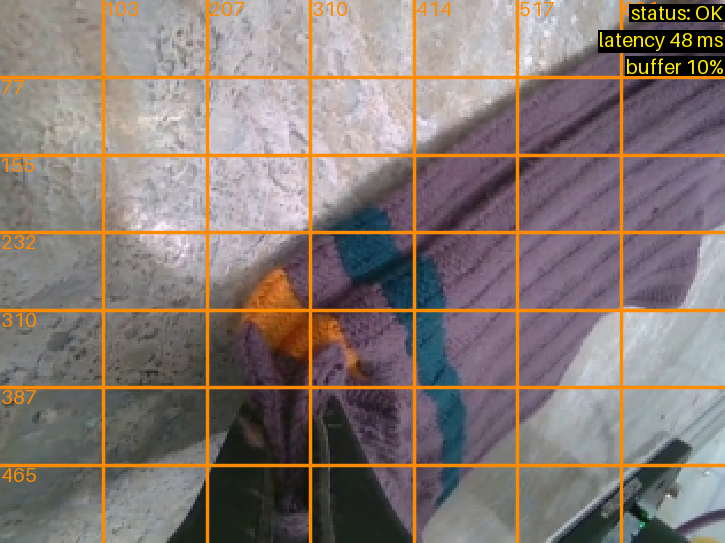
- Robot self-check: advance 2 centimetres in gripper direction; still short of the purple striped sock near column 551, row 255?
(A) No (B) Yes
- B
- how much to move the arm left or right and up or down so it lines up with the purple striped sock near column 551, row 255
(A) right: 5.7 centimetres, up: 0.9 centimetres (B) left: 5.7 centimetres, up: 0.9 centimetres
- A
